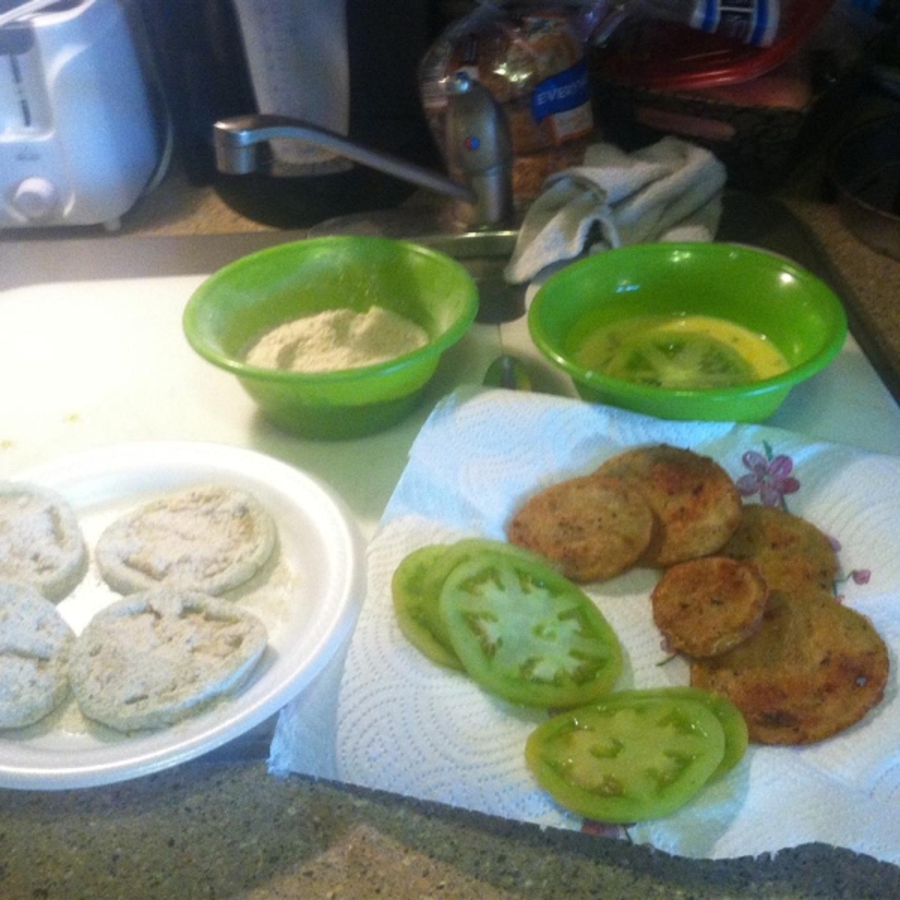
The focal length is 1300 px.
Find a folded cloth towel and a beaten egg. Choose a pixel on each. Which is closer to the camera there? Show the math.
Folded cloth towel: pixel (621, 204), depth ≈ 76.3 cm
Beaten egg: pixel (681, 353), depth ≈ 68.6 cm
Comparison: 68.6 < 76.3
Closer: beaten egg
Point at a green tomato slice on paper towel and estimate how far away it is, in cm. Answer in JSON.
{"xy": [528, 632], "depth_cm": 54.8}
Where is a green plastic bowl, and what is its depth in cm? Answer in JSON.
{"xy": [693, 294], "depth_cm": 71.1}
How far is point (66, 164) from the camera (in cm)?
79.3
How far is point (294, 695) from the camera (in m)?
0.53
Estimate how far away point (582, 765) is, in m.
0.51
